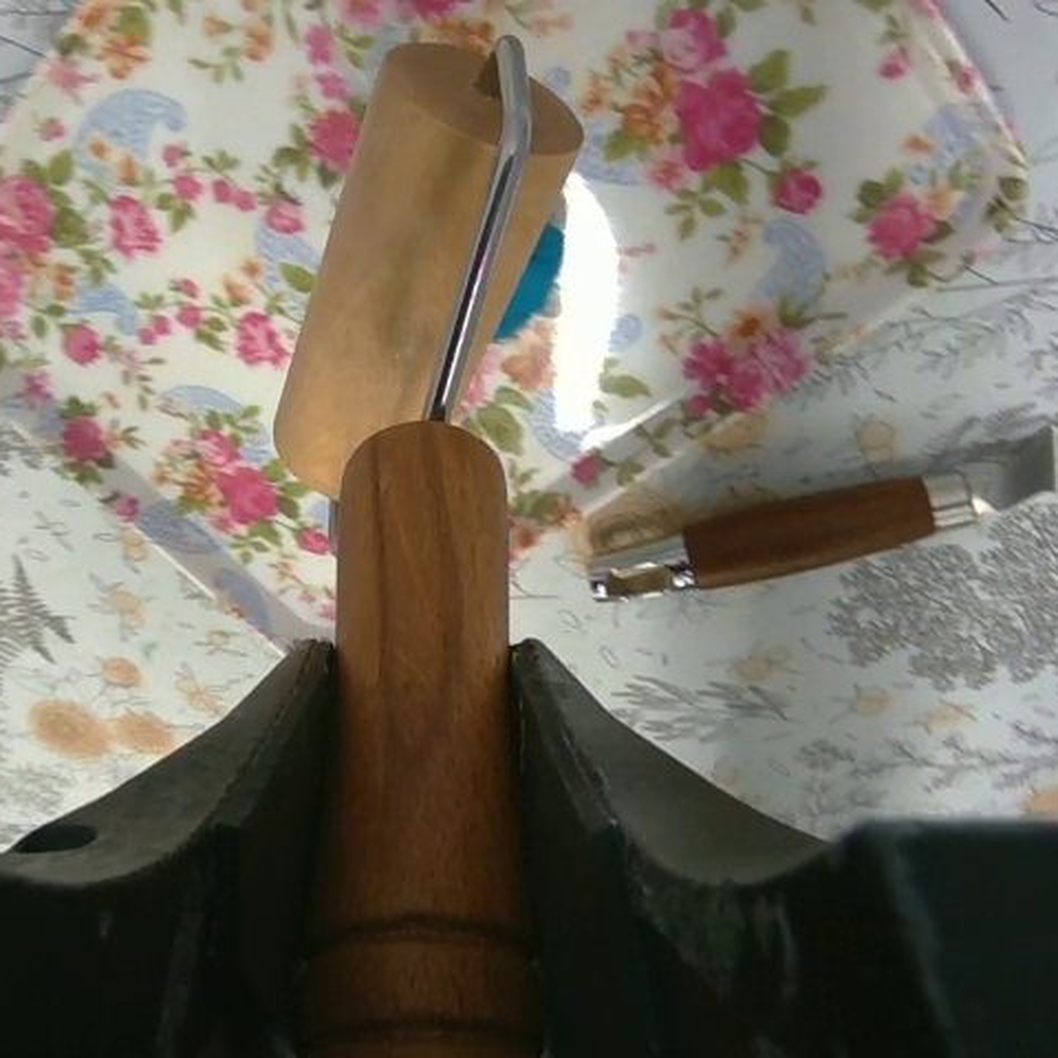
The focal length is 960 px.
Is the roller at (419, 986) found to the left or right of the darker brown wooden handle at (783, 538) in this wrist-cam image?
Answer: left
Estimate the width of the darker brown wooden handle: is it above 5 cm? Answer yes or no.
Answer: no
Does the roller have to move farther from or closer to the camera to get to the darker brown wooden handle?
Answer: farther
The roller won't move. To reach it, does the darker brown wooden handle go up or down in the image?
Answer: down
